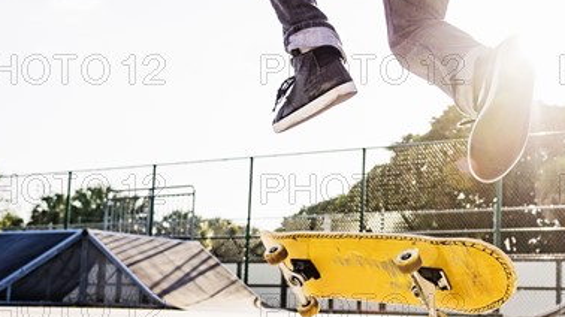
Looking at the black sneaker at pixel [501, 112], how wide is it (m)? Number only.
0.10

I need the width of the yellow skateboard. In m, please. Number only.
0.16

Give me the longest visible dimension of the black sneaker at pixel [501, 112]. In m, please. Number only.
0.26

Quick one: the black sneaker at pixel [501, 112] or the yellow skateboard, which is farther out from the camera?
yellow skateboard

